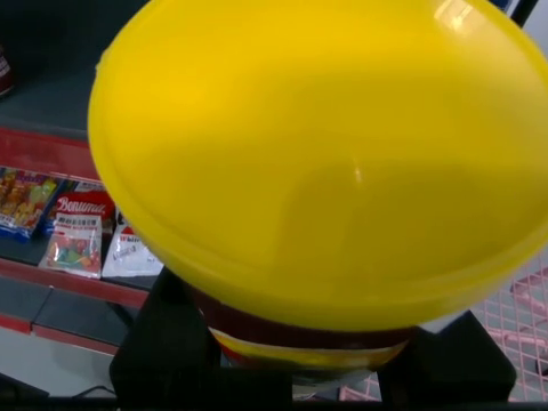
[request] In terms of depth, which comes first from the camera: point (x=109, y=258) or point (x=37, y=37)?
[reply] point (x=37, y=37)
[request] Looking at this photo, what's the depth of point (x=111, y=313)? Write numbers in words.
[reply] forty-two inches
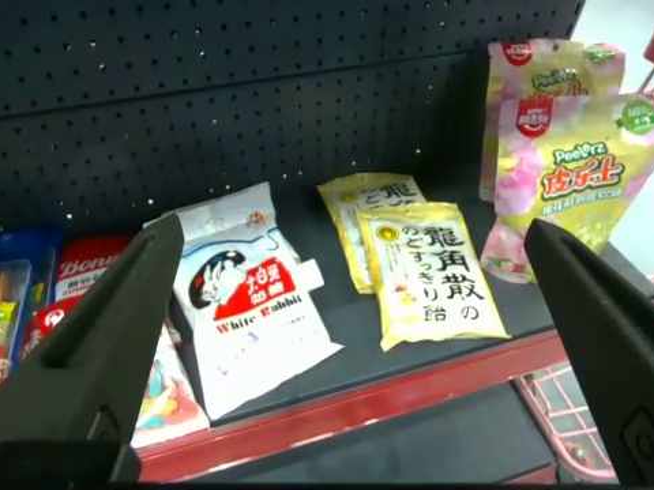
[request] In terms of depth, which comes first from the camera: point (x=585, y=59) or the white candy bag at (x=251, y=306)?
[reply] the white candy bag at (x=251, y=306)
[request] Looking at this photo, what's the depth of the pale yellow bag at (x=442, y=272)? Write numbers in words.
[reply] nineteen inches
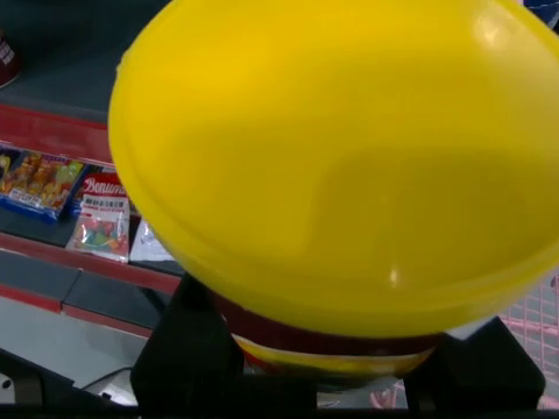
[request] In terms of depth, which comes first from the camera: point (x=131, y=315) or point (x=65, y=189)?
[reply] point (x=65, y=189)
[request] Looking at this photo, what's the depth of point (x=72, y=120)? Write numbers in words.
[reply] thirteen inches
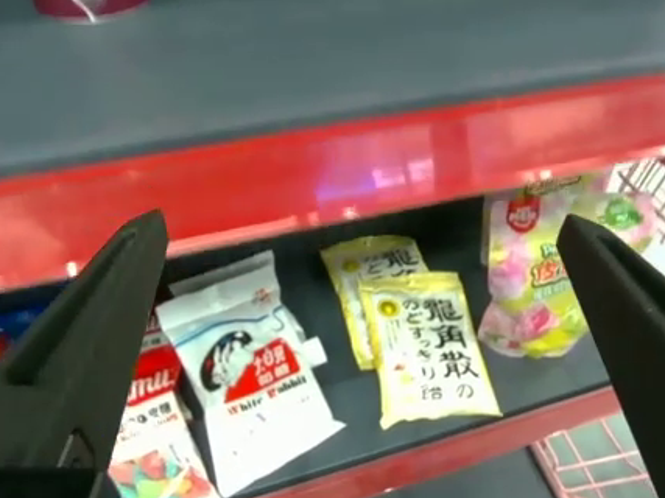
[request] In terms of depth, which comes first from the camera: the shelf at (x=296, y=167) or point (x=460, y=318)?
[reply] the shelf at (x=296, y=167)
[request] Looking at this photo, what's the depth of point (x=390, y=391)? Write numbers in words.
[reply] twenty-one inches
